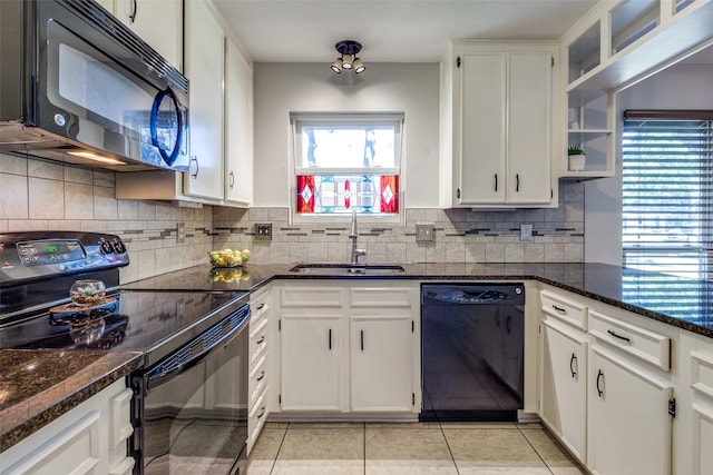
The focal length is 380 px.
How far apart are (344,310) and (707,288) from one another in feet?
5.49

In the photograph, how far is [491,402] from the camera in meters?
2.17

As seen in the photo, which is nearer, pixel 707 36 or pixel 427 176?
pixel 707 36

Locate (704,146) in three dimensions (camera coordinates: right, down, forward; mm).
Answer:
(2525, -663, 2729)

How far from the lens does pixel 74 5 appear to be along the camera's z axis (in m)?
0.95

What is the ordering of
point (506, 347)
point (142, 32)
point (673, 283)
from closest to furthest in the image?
point (142, 32), point (673, 283), point (506, 347)

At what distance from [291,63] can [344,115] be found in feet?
1.71

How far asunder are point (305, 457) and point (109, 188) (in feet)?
5.25

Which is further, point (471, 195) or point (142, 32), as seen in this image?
point (471, 195)

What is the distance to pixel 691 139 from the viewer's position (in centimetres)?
273

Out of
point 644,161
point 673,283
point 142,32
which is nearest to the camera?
point 142,32

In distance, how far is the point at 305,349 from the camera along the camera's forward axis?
7.14ft

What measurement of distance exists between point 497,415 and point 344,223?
157 cm

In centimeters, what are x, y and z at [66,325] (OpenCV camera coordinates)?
(-83, 25, 108)

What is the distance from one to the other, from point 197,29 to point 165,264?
1.24 meters

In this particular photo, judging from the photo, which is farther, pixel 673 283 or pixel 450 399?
pixel 450 399

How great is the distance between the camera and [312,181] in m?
2.87

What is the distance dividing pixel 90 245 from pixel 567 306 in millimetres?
2102

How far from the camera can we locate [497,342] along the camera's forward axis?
7.04 feet

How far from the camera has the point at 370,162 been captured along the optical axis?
2877 mm

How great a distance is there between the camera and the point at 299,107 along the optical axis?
108 inches

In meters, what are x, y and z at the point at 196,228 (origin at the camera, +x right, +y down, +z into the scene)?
(-1.08, -0.06, 2.53)

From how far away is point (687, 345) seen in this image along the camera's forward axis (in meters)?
1.12
